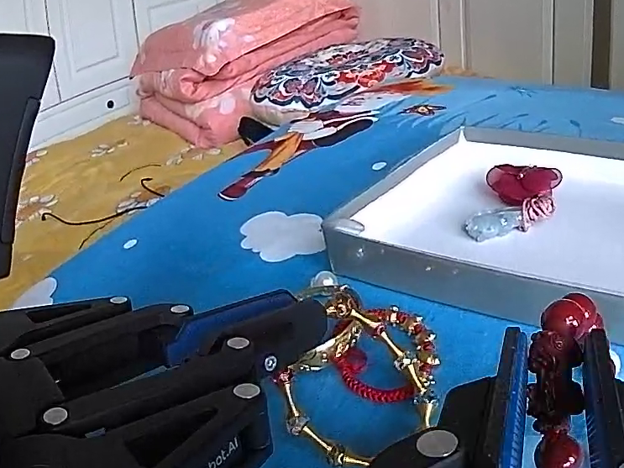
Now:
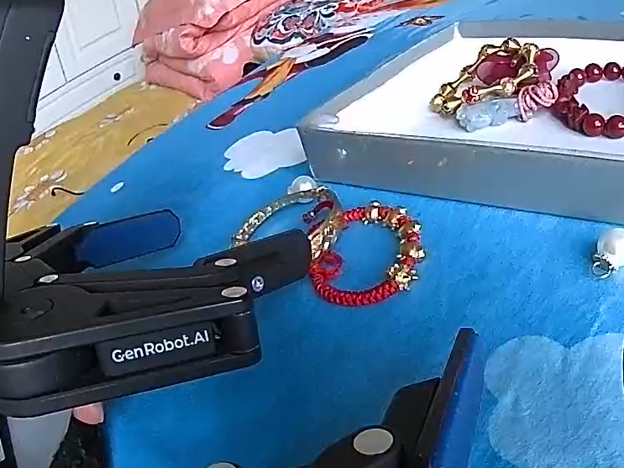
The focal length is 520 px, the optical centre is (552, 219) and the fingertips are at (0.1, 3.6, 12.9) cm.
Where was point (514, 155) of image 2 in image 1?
[521, 280]
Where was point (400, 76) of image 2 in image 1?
[411, 178]
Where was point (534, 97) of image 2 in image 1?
[536, 210]
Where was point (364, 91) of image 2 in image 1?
[379, 192]
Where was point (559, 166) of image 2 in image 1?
[559, 292]
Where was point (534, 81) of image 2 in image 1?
[537, 196]
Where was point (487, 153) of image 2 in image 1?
[498, 275]
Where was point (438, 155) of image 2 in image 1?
[451, 267]
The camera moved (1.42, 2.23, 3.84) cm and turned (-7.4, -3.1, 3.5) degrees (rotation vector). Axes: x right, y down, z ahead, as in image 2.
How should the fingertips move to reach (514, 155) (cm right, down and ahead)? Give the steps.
Match in image 1: (521, 280)
Lens distortion: small
Corrected for the turn = (521, 280) rotated by (7.4, 3.1, -3.5) degrees = (551, 213)
Parallax in y = 213 - 155 = 58 px
Pixels from centre = 213 - 219 = -6 px
Depth = (focal length · move down - pixels from centre · move ahead) / parallax = (520 · 2.23 - (-6) · 3.84) / 58 = (1159.6 - (-23.04)) / 58 = 1182.64 / 58 = 20.4 cm
Right of the camera = (x - centre x) · depth / focal length = (514 - 552) · 20.4 / 520 = -1.5 cm
Down from the camera = (y - centre y) · depth / focal length = (155 - 219) · 20.4 / 520 = -2.5 cm
Offset = (right, down, depth) - fingertips = (-1.5, -2.5, 20.4) - (0.1, 3.6, 12.9) = (-1.6, -6.1, 7.5) cm
Would closing now pinch that exact spot? no
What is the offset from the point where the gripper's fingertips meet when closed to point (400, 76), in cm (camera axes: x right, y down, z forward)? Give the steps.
Match in image 1: (411, 178)
Lens distortion: too large to triangulate
Depth ≈ 31.2 cm
Right of the camera ≈ -9.7 cm
Down from the camera ≈ -9.1 cm
Offset = (right, down, depth) - fingertips = (-9.7, -9.1, 31.2) - (0.1, 3.6, 12.9) = (-9.8, -12.7, 18.3) cm
Would closing now pinch that exact spot? no
